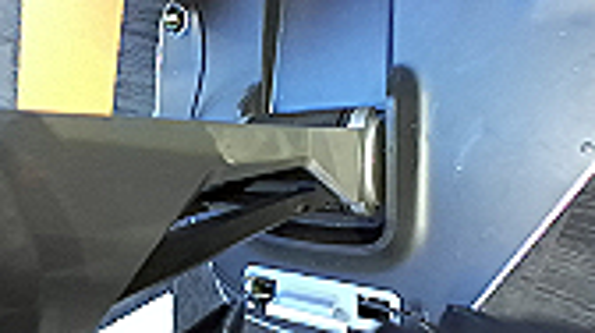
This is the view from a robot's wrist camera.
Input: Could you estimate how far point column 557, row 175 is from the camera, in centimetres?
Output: 30.8 cm
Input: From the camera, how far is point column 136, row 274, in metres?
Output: 0.124 m
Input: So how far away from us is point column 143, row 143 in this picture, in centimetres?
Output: 11.8 cm
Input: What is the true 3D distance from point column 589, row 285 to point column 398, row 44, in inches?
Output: 22.7 in
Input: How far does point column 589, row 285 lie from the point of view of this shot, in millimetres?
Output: 556 mm
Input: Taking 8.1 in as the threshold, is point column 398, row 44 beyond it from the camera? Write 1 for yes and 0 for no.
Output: 1
